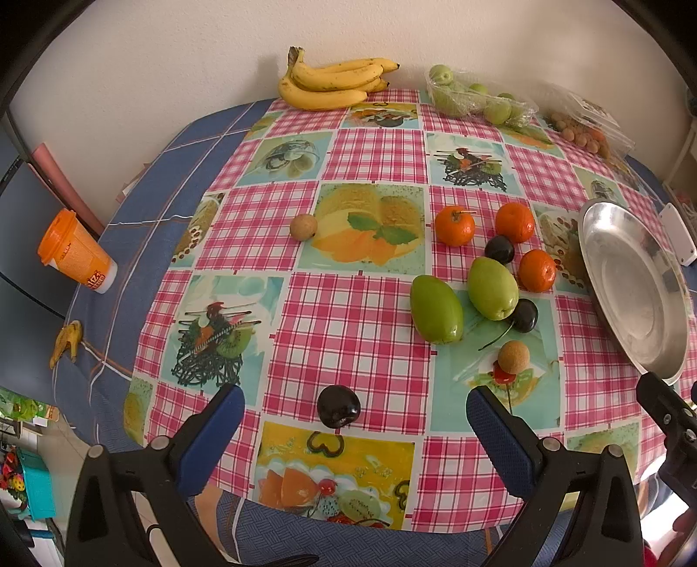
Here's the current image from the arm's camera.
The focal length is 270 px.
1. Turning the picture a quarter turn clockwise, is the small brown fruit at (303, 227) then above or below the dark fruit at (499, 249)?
above
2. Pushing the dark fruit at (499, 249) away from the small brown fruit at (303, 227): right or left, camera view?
right
